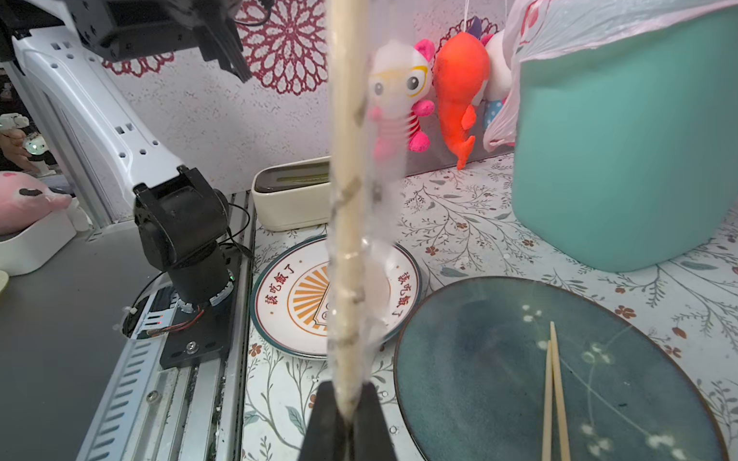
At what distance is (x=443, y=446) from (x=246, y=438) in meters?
0.159

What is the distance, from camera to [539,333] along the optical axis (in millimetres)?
322

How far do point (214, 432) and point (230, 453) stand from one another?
29 millimetres

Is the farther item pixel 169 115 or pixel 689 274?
pixel 169 115

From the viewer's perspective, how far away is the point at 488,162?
683 mm

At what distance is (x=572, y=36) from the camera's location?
303 mm

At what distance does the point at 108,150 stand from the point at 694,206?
596 mm

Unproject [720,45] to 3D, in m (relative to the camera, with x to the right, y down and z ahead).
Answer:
(0.263, -0.130, 0.257)

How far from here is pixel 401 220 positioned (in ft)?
1.732

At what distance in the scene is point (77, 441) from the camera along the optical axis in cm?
27.4

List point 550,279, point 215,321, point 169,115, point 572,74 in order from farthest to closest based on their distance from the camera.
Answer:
point 169,115 > point 550,279 > point 215,321 > point 572,74

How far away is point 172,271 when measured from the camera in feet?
1.158

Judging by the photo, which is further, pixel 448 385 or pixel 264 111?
pixel 264 111

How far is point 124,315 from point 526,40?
1.852ft

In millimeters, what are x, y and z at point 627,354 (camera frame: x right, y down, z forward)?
(213, 95, 287)

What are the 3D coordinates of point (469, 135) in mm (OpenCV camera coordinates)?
(199, -179, 656)

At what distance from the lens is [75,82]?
296 mm

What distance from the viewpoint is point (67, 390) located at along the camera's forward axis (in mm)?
316

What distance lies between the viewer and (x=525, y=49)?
1.151 ft

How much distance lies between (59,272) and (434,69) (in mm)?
724

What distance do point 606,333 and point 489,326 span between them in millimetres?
95

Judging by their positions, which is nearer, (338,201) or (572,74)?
(338,201)

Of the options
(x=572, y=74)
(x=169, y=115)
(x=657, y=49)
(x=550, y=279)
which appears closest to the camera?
(x=657, y=49)
